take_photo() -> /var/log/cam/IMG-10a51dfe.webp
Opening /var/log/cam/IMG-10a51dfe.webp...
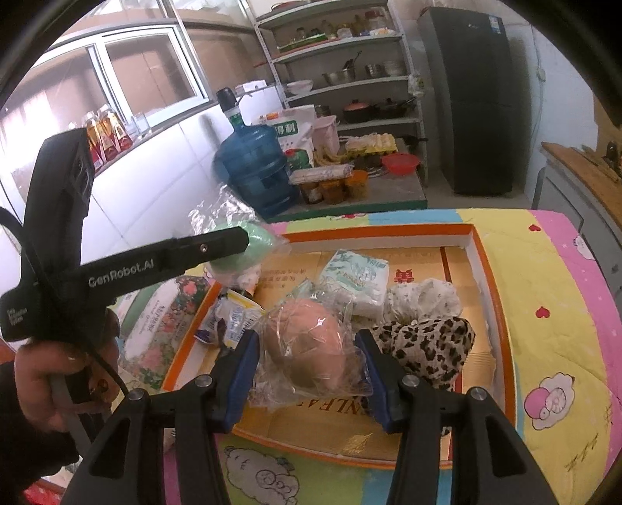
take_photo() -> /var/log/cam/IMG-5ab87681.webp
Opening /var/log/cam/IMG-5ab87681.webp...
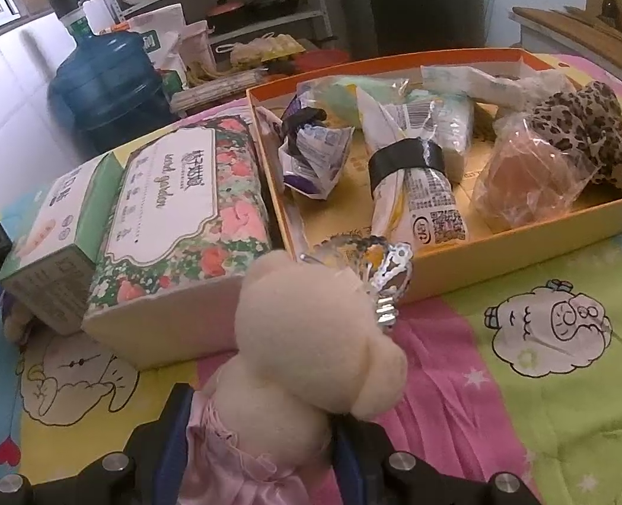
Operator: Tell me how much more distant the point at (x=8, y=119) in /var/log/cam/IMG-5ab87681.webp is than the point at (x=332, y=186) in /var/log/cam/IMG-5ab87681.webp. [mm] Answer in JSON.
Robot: {"estimate_mm": 311}
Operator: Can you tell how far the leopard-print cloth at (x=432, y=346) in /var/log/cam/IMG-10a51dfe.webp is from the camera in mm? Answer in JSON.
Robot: {"estimate_mm": 127}
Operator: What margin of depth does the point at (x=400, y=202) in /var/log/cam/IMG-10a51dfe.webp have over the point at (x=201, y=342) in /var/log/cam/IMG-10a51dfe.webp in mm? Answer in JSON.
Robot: {"estimate_mm": 586}
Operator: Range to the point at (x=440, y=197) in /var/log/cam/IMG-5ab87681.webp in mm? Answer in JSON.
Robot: {"estimate_mm": 165}
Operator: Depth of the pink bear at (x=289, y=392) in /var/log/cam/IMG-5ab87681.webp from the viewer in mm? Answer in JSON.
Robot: {"estimate_mm": 91}
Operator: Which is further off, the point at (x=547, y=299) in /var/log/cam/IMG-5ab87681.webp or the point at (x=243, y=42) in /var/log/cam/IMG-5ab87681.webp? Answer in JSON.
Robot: {"estimate": "point at (x=243, y=42) in /var/log/cam/IMG-5ab87681.webp"}
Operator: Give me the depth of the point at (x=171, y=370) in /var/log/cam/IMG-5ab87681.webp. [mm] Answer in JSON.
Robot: {"estimate_mm": 167}
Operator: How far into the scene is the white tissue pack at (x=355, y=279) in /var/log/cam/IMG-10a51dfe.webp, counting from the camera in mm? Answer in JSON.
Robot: {"estimate_mm": 196}
